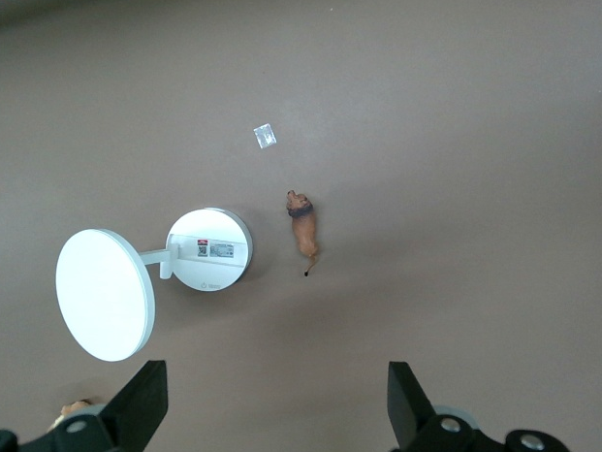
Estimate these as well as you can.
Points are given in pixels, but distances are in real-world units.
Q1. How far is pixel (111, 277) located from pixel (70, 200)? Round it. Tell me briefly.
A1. The distance of pixel (111, 277) from pixel (70, 200) is about 32 cm.

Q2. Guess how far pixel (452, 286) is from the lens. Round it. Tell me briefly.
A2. The z-distance from the camera to pixel (452, 286) is 55 cm.

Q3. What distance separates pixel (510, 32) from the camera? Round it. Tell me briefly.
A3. The distance from the camera to pixel (510, 32) is 51 cm.

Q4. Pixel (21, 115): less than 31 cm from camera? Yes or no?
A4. no

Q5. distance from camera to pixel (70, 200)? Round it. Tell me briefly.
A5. Looking through the camera, pixel (70, 200) is about 56 cm away.

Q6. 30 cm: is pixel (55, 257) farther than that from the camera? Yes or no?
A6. yes

